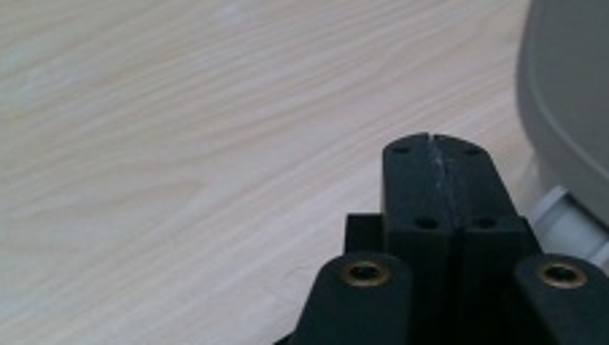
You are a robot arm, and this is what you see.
Pixel (432, 17) has a depth from the camera of 35.1 cm.
Pixel (319, 181) has a depth from the camera of 26.6 cm.
The picture puts pixel (389, 324) at a depth of 6.6 cm.
From the lens, pixel (596, 160) is about 13.1 cm away.
Along the optical axis, pixel (79, 241) is offset behind pixel (591, 168) by 11.2 cm.
Pixel (591, 168) and pixel (79, 241) sit about 19.4 cm from each other.
From the lens, pixel (594, 235) is about 14.1 cm away.
